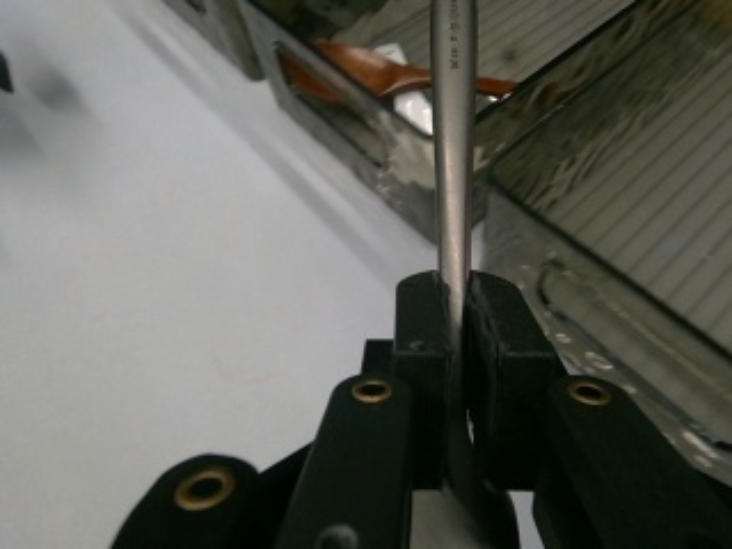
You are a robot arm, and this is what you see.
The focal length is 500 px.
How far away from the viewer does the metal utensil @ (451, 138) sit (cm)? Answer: about 8.6 cm
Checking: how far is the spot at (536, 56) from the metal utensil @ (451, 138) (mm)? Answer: about 255 mm
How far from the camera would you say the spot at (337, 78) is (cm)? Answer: about 20.7 cm
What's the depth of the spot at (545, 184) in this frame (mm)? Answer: about 221 mm
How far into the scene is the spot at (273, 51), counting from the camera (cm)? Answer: about 24.7 cm
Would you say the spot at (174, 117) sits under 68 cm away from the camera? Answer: yes
